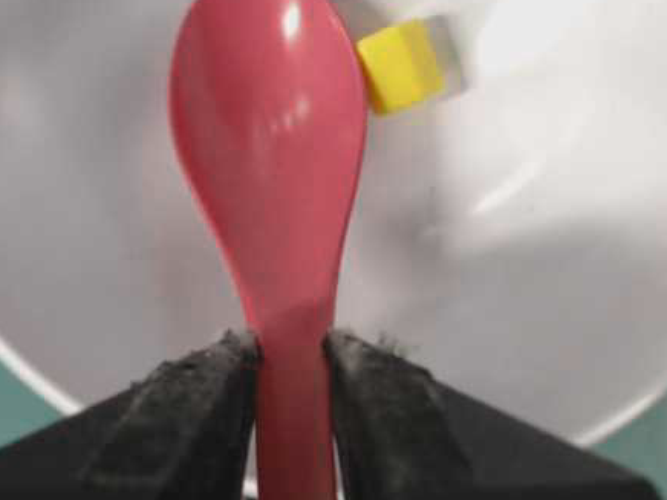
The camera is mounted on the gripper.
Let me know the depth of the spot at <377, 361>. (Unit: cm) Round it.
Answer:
It's about 13 centimeters away.
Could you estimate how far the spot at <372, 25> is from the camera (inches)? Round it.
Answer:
That's 8 inches.
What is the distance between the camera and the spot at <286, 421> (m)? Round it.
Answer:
It's about 0.14 meters away.
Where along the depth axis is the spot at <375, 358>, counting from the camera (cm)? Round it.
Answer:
Roughly 13 centimeters.
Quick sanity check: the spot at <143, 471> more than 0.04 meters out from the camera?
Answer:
Yep.
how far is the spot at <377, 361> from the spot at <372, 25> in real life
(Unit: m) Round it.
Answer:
approx 0.10 meters
